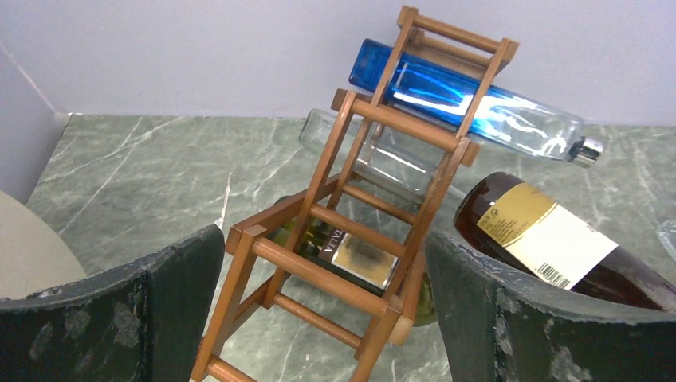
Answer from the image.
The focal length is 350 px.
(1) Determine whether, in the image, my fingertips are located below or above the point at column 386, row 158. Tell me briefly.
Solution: In the image, the fingertips are below the point at column 386, row 158.
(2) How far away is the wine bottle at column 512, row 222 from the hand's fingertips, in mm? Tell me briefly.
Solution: 194 mm in a straight line.
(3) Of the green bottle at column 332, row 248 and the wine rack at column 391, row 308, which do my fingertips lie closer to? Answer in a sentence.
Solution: The answer is the wine rack.
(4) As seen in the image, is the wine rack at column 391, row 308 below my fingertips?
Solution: Yes.
